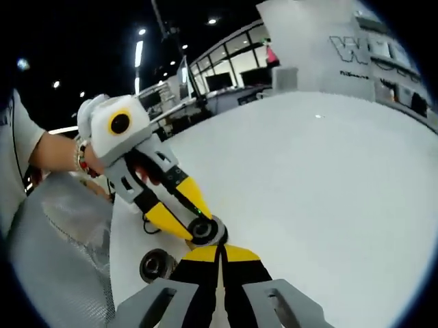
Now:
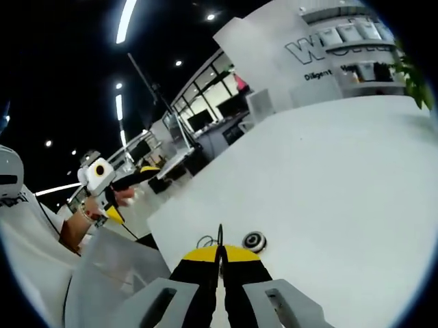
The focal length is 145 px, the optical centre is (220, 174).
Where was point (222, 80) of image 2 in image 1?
[253, 49]
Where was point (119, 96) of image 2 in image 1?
[140, 42]
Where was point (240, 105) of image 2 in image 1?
[264, 79]
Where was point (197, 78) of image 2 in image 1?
[228, 42]
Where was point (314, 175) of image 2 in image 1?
[335, 163]
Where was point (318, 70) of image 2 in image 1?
[356, 72]
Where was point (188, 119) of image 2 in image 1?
[206, 77]
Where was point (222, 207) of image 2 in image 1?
[195, 168]
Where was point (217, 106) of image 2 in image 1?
[241, 73]
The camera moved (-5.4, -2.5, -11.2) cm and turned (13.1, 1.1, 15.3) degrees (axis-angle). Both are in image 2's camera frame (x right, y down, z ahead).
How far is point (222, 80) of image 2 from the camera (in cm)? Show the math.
Same point in image 1: (253, 49)
Lens distortion: too large to triangulate
Depth ≈ 324.5 cm
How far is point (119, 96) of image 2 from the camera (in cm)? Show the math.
Same point in image 1: (140, 42)
Lens distortion: too large to triangulate
Depth ≈ 203.6 cm
